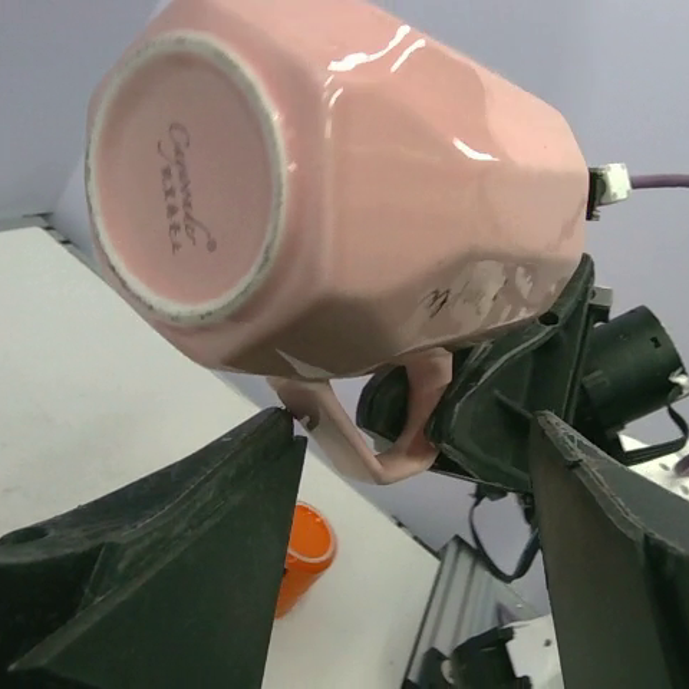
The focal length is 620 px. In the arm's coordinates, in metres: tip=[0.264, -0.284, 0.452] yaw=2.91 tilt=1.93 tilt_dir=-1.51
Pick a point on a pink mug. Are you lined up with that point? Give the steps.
Pink mug: at (310, 104)
Going straight down, the gripper lands: below the image
Offset right in the image ≈ -0.053 m
Offset up in the image ≈ -0.039 m, ignoring height (the point only appears above the landing spot because of the viewpoint)
Image right, in the arm's axes = (cos(yaw), sin(yaw)) = (cos(2.91), sin(2.91)) = (-0.973, 0.230)
Image up, in the arm's axes = (-sin(yaw), cos(yaw)) = (-0.230, -0.973)
Move = offset right × image right + offset up × image up = -0.053 × (-0.973, 0.230) + (-0.039) × (-0.230, -0.973) = (0.061, 0.026) m
Target = tip + move = (0.264, -0.284) + (0.061, 0.026) = (0.325, -0.258) m
Length of the move = √(0.061² + 0.026²) = 0.066 m
Lined up (within 0.02 m)? 0.066 ≥ 0.02, so no
